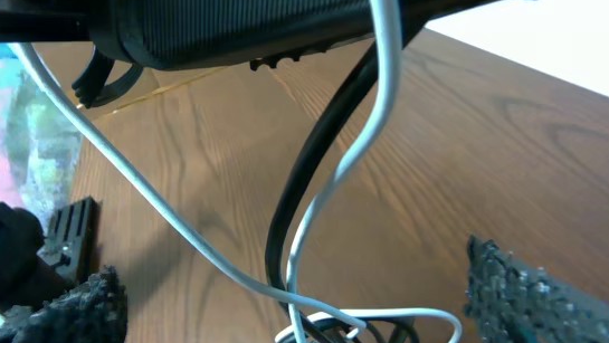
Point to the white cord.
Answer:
[358, 148]

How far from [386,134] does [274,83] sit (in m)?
0.32

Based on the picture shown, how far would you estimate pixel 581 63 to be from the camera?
0.53m

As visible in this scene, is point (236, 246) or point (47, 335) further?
point (236, 246)

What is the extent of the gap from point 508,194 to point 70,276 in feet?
1.74

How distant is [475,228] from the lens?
39.9 cm

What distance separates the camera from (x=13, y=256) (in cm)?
34.1

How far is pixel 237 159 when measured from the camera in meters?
0.59

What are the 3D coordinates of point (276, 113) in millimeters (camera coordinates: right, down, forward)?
(-53, -108, 670)

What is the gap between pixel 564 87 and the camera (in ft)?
1.78

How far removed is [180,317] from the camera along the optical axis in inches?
15.49

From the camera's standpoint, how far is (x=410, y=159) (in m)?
0.50

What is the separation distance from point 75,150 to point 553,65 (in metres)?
1.02

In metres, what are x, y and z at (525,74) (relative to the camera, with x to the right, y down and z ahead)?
(0.350, -0.155, 0.589)

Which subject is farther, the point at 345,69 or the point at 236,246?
the point at 345,69

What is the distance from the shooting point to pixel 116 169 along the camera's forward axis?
65.2 cm

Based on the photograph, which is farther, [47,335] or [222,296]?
[222,296]

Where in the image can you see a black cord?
[297,178]

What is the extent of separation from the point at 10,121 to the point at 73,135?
0.13m
